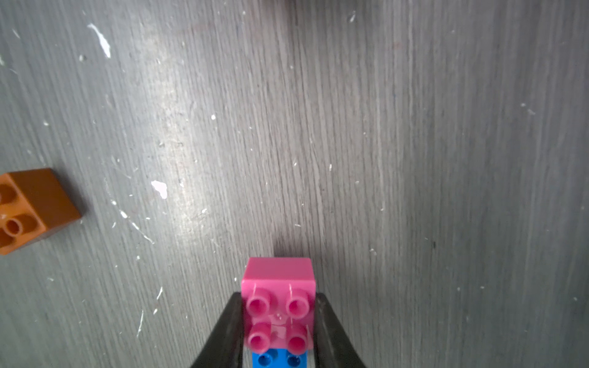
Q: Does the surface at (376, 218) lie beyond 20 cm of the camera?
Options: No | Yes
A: No
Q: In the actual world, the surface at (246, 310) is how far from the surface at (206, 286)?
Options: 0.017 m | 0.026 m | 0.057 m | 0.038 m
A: 0.057 m
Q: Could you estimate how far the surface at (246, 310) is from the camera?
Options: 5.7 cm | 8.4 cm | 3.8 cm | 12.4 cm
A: 8.4 cm
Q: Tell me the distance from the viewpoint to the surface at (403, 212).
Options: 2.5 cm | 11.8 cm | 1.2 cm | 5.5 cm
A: 11.8 cm
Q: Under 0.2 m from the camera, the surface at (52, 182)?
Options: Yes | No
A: Yes
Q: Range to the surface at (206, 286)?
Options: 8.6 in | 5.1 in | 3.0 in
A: 5.1 in
